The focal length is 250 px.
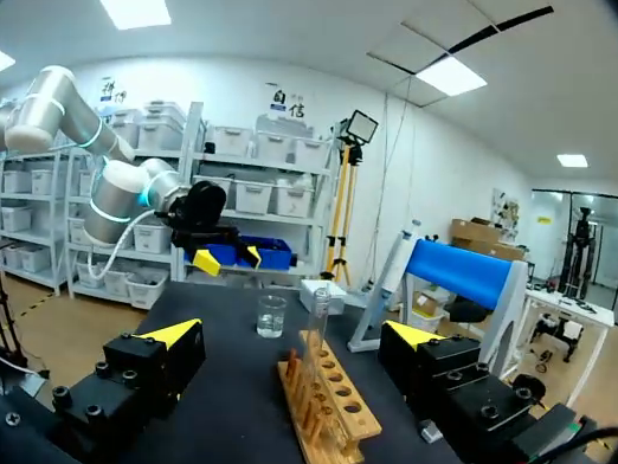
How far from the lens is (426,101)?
2650 mm

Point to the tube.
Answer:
[319, 326]

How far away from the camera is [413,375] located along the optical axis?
7.2 cm

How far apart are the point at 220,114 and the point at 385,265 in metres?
2.345

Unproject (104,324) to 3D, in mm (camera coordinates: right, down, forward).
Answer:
(-1565, 718, 1346)

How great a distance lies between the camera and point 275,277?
2.440 m

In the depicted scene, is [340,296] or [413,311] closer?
[340,296]

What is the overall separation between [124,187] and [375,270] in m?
2.800

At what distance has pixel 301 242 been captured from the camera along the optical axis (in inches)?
101.42

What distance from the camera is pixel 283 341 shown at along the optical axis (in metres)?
0.519

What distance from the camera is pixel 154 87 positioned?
1939 mm

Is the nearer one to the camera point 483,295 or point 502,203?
point 483,295

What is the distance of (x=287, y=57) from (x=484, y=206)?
3.668 metres

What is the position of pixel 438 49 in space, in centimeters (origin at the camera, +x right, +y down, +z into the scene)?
(118.6, -162.5, 155.4)

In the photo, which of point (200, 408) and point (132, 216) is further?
point (132, 216)

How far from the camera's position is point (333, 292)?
701 mm

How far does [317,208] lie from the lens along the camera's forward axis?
2411mm

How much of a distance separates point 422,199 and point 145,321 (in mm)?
3189
